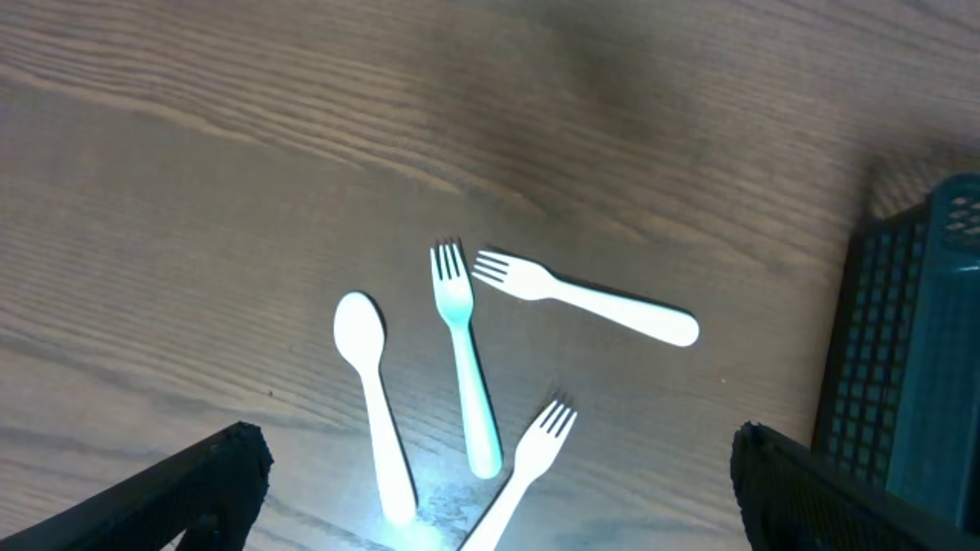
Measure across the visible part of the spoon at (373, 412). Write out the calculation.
True size ≈ 16.1 cm
Edges: (351, 292), (395, 524)
Apparent size = √((395 - 351)² + (524 - 292)²) = 236 px
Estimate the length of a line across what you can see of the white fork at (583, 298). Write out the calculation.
True size ≈ 16.2 cm
Edges: (476, 263), (697, 336)
Apparent size = √((697 - 476)² + (336 - 263)²) = 233 px
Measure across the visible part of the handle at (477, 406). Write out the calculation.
True size ≈ 10.3 cm
Edges: (466, 326), (488, 477)
Apparent size = √((488 - 466)² + (477 - 326)²) = 153 px
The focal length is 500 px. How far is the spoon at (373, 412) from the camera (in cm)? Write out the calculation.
Distance = focal length · true size / apparent size = 500 · 16.1 / 236 = 34.1 cm
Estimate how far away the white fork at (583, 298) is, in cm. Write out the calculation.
Distance = focal length · true size / apparent size = 500 · 16.2 / 233 = 34.8 cm
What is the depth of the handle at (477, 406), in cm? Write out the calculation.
Distance = focal length · true size / apparent size = 500 · 10.3 / 153 = 33.7 cm
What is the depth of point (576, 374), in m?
0.345
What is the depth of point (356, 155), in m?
0.365
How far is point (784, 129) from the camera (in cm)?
36.2
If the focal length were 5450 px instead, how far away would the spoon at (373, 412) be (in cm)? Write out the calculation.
Distance = focal length · true size / apparent size = 5450 · 16.1 / 236 = 371.8 cm
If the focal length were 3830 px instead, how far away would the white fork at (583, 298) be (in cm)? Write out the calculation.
Distance = focal length · true size / apparent size = 3830 · 16.2 / 233 = 266.3 cm
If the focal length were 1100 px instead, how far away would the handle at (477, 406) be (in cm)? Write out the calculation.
Distance = focal length · true size / apparent size = 1100 · 10.3 / 153 = 74.1 cm
